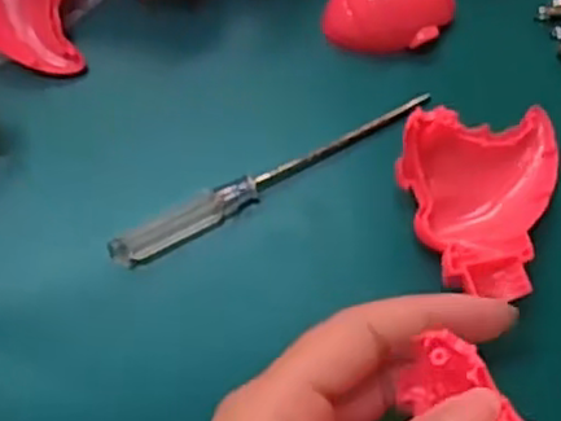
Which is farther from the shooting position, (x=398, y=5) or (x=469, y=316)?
(x=398, y=5)

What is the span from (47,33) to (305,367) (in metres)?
0.156

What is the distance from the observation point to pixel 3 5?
0.305 metres

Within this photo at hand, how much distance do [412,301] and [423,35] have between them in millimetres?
109

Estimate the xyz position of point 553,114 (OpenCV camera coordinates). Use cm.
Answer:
(9.6, -3.4, 30.0)

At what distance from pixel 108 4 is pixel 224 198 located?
84mm

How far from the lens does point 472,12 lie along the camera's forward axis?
1.015ft

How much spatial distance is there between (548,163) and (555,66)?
1.47 inches

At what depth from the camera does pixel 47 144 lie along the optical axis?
31.2 centimetres

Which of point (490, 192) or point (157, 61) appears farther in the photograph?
point (157, 61)

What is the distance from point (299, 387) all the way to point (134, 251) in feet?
0.311

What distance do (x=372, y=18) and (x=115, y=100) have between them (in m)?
0.096

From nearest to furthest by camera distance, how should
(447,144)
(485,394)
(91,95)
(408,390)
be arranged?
1. (485,394)
2. (408,390)
3. (447,144)
4. (91,95)

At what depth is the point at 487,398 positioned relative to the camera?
0.221 m

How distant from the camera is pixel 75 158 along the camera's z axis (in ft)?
1.032

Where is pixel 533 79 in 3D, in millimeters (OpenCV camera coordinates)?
(90, -46, 304)

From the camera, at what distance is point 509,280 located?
0.873ft

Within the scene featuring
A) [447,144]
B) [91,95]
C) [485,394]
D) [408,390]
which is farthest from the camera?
[91,95]

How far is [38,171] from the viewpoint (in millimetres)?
311

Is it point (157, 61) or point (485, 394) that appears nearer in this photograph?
point (485, 394)

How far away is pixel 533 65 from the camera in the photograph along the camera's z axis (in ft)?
0.999

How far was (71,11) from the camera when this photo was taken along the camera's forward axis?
1.021 ft

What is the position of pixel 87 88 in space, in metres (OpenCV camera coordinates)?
(-0.069, -0.043, 0.315)
